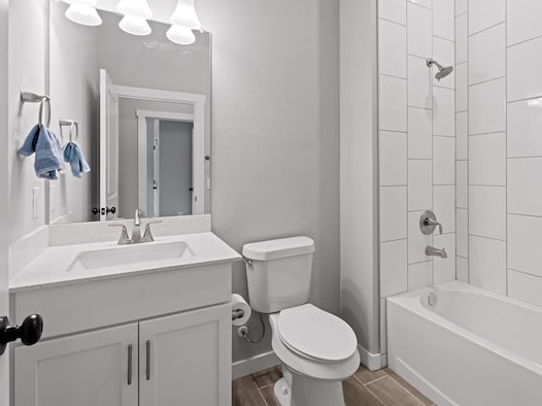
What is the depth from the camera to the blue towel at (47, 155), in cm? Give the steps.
Edges: (44, 124), (42, 178)
Actual size across the line of sight ≈ 18.9 cm
Size in the image = √((44 − 42)² + (178 − 124)²) = 54 px
Focal length ≈ 320 px
Distance from the camera = focal length × actual size ÷ size in the image = 320 × 18.9 ÷ 54 = 112.0 cm
